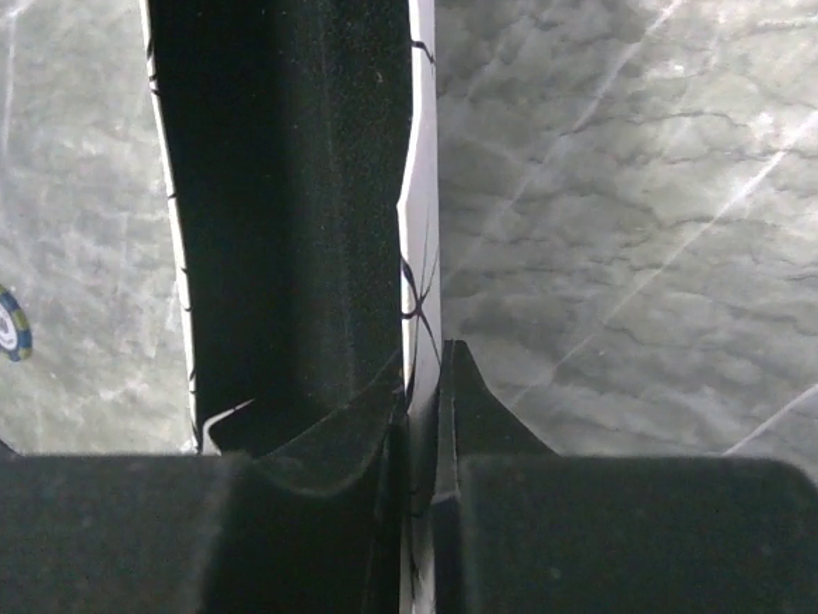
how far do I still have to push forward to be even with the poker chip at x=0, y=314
8.9 cm
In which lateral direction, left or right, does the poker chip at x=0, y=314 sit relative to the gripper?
left
